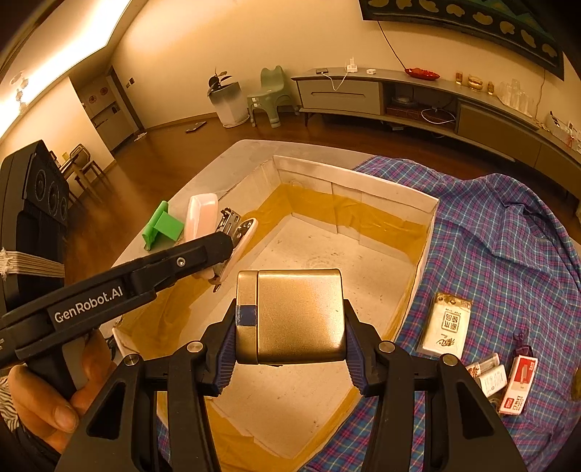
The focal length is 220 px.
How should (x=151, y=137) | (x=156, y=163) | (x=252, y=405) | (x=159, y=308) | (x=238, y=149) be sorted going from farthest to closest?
1. (x=151, y=137)
2. (x=156, y=163)
3. (x=238, y=149)
4. (x=159, y=308)
5. (x=252, y=405)

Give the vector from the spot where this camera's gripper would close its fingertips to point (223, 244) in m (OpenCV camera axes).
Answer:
(-0.043, -0.038, 0.006)

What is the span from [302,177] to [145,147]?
3.79 meters

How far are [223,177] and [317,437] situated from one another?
55.6cm

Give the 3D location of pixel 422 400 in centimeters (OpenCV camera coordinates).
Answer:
(14.5, 17.0, 17.0)

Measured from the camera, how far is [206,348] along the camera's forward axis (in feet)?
0.24

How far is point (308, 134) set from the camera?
153.5 centimetres

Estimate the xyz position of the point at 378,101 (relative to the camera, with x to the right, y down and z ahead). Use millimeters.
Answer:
(541, -893, 1086)

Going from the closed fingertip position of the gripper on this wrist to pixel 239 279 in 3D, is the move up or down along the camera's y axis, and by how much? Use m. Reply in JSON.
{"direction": "up", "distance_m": 0.021}

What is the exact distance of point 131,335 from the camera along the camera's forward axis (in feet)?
0.63

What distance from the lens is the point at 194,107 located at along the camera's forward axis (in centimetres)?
249.3

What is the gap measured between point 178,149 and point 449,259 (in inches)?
103.11

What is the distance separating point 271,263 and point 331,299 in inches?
9.27

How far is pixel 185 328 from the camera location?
0.908 ft

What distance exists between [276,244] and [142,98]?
4697 mm

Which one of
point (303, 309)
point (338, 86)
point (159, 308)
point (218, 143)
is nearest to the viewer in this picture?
point (303, 309)

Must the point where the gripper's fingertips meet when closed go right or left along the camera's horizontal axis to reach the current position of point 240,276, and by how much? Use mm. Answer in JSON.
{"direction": "left", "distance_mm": 25}

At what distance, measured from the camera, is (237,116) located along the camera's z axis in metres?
1.94

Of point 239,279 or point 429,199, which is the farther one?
point 429,199

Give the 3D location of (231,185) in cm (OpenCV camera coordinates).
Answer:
(-13.6, -14.0, 49.2)

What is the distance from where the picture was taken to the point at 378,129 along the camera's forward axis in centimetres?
139.1

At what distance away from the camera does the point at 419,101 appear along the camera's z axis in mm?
1121

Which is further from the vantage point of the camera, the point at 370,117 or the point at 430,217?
the point at 370,117

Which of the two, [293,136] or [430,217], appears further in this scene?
[293,136]

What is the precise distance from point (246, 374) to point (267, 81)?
2128mm

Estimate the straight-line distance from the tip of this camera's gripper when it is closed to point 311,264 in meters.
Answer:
0.19

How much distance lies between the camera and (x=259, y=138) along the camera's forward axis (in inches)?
66.12
